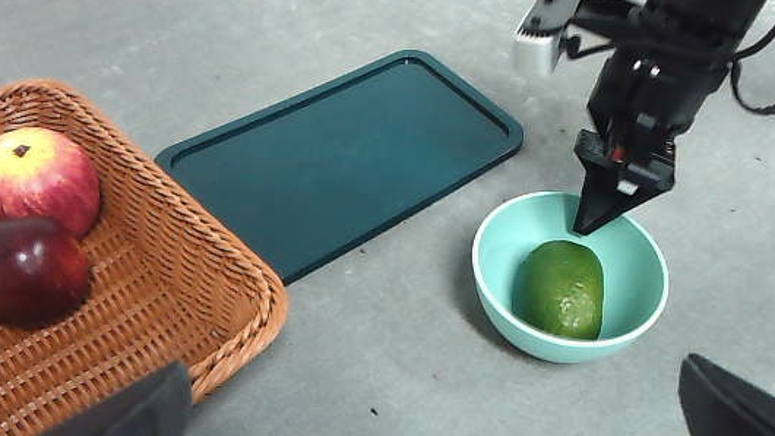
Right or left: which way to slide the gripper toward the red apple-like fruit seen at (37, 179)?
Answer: left
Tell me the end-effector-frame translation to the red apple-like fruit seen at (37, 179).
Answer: 245 mm to the left, 50 mm down and 285 mm forward
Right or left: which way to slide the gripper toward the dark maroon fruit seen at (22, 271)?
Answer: left
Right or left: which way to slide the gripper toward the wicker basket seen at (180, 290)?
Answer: left
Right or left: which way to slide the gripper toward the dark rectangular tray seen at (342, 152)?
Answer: left
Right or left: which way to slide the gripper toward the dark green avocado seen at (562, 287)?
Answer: right
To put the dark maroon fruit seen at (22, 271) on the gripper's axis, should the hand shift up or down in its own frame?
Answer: down
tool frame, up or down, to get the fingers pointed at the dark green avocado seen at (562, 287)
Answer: down
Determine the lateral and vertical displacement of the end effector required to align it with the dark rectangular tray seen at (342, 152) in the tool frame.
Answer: 78 mm to the left and 69 mm down
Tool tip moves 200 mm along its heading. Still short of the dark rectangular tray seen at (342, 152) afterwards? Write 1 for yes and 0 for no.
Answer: 1
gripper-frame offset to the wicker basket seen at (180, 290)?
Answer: 166 mm to the left, 123 mm down and 279 mm forward
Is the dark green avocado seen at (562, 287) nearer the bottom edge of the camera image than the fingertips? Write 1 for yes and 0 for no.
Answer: 0
